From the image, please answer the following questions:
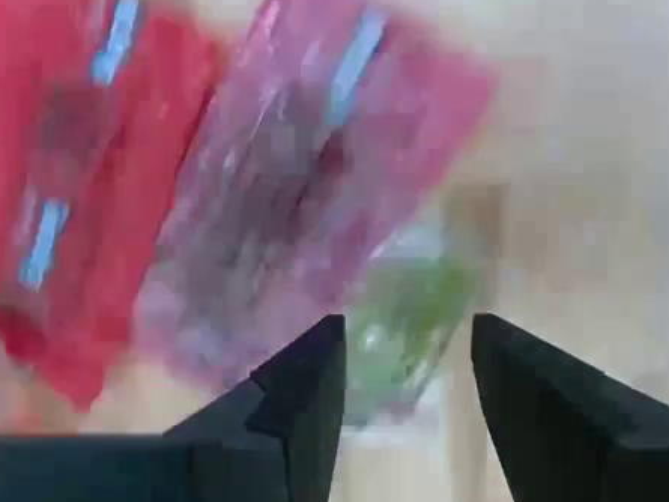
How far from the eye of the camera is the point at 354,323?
13.0 cm

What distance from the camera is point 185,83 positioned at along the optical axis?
118 mm

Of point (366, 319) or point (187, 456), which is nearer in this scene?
point (187, 456)

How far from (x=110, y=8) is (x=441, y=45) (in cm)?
7.8

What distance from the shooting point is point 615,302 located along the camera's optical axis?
4.77 inches

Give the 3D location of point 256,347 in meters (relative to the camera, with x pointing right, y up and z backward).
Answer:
(-0.021, -0.026, -0.133)

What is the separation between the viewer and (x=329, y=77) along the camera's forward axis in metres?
0.11

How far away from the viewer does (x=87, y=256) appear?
0.13m

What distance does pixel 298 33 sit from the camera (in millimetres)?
113

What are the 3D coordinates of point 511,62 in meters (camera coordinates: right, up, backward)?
(0.042, 0.044, -0.112)

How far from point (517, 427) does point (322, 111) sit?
80mm

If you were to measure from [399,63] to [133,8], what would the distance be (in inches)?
2.52

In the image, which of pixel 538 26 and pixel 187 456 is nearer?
pixel 187 456

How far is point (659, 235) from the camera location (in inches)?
4.55

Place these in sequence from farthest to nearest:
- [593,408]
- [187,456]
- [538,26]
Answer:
1. [538,26]
2. [593,408]
3. [187,456]

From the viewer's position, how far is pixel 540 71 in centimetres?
11.1

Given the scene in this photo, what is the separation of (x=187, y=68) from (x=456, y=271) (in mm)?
83

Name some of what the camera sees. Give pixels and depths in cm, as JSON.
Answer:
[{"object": "pink packet", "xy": [308, 178], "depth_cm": 12.2}]
